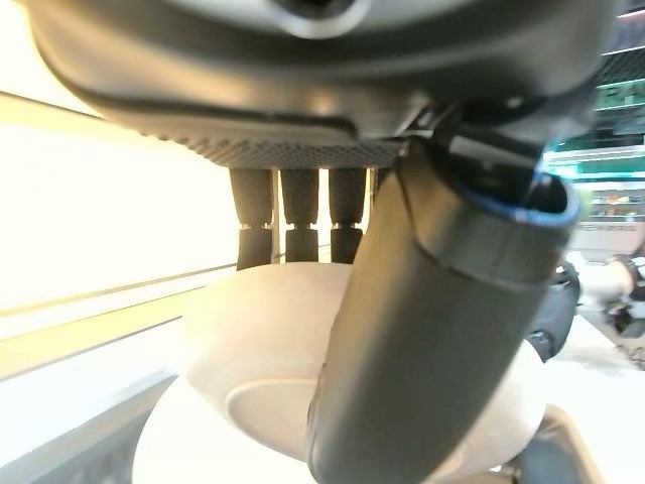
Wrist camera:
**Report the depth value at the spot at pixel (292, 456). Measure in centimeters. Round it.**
approximately 14 centimeters

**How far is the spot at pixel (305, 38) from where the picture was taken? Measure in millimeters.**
approximately 44 millimeters

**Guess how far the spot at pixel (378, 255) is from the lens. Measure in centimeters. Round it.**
approximately 7 centimeters

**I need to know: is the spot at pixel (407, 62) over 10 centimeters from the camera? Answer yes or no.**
no

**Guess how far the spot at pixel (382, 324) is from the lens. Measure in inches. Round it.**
approximately 3 inches

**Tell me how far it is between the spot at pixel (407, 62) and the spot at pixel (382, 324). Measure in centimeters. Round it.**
approximately 5 centimeters

